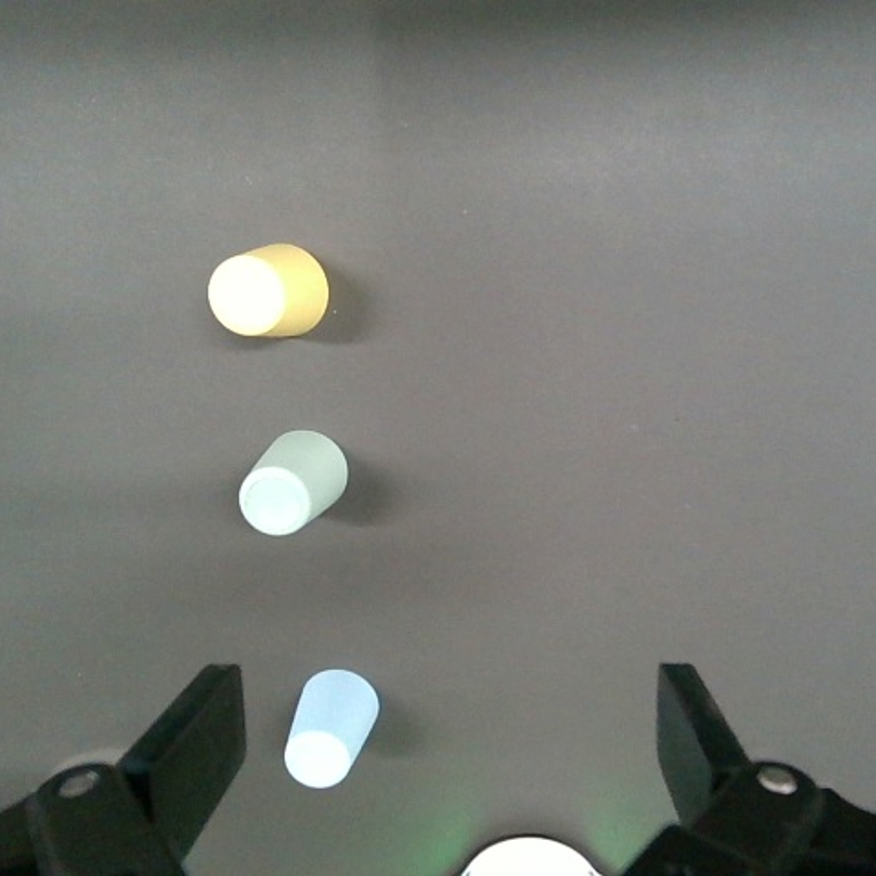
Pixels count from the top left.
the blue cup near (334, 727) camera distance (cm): 61.0
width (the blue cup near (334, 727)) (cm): 6.6
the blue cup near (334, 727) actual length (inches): 4.2
